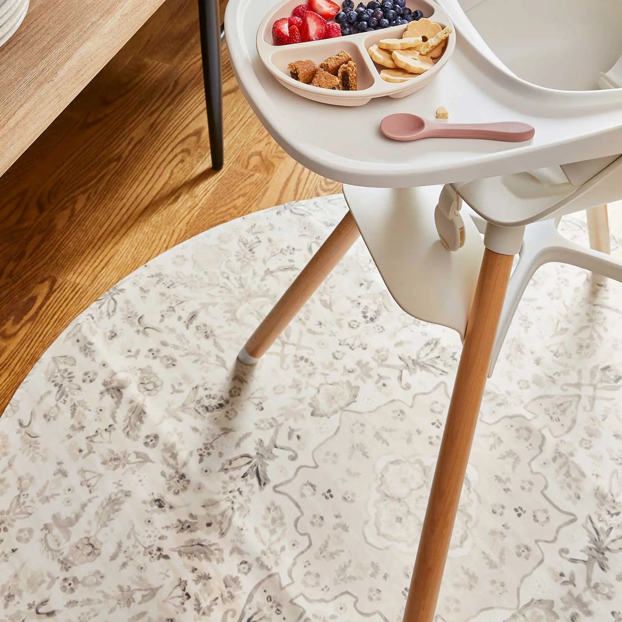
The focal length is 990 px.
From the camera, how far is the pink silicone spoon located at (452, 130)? 35.7 inches
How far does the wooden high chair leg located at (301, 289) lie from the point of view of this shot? 49.3 inches
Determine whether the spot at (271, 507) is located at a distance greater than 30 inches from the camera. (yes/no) yes
